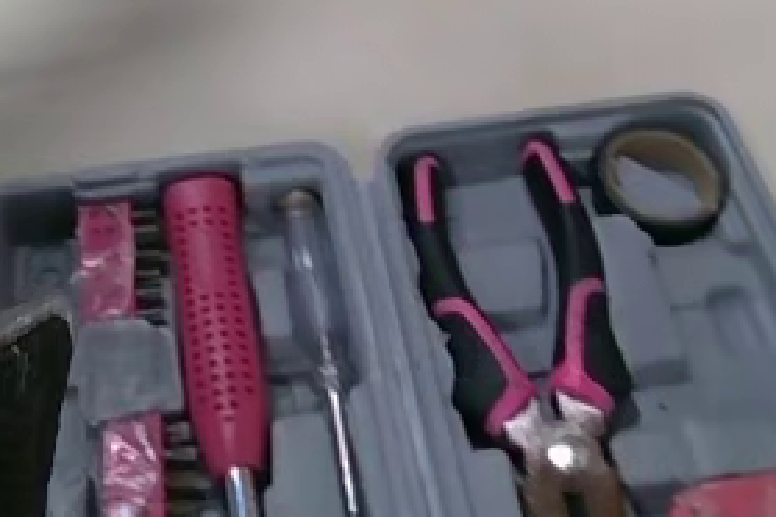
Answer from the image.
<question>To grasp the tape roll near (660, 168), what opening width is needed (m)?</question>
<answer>approx. 0.044 m</answer>
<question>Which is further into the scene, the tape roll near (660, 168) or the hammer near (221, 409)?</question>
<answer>the tape roll</answer>
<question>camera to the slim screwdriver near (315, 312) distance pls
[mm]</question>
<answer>approx. 328 mm</answer>
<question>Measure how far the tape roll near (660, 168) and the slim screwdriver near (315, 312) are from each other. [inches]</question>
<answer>approx. 5.0 in</answer>
